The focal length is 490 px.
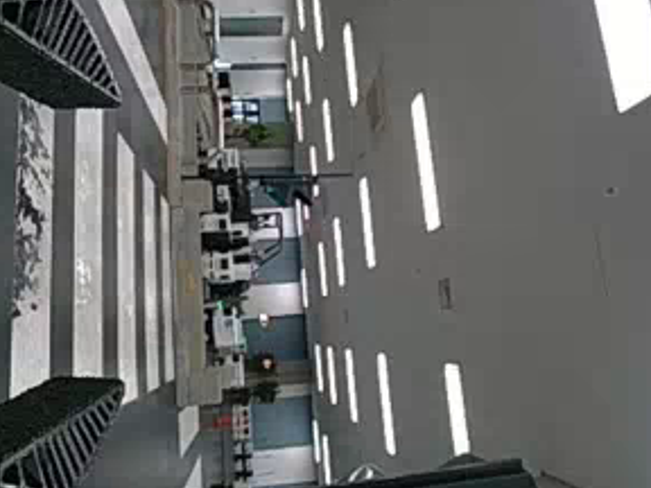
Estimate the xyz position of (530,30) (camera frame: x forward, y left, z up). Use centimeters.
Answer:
(281.5, -115.4, 121.4)

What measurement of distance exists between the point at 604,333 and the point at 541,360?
588 mm

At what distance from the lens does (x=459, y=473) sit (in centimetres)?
150.8

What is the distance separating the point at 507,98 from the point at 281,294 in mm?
10471

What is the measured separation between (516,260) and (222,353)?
7.541 m

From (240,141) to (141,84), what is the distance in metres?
7.453

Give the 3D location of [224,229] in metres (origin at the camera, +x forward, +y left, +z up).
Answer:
(9.179, 1.909, 0.279)

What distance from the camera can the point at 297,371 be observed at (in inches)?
512.99

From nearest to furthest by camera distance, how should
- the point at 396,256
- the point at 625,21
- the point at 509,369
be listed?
1. the point at 625,21
2. the point at 509,369
3. the point at 396,256

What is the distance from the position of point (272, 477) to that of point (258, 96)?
10003mm

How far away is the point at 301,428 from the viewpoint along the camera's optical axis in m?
13.032

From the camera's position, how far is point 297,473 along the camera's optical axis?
12.861 metres

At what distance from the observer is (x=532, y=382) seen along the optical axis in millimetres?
3027

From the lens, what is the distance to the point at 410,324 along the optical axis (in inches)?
207.60

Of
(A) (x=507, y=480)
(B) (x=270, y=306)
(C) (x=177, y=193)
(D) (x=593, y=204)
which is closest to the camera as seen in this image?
(A) (x=507, y=480)

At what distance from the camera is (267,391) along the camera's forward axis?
1304.5cm

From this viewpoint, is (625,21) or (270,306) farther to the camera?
(270,306)

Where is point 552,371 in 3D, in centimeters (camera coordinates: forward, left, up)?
(281.1, -126.7, -71.6)

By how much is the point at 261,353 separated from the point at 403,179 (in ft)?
29.715

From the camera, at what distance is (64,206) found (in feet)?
9.119

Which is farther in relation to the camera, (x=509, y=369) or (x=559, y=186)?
(x=509, y=369)

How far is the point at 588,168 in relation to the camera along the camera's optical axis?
240.3 centimetres

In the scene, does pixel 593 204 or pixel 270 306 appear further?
pixel 270 306
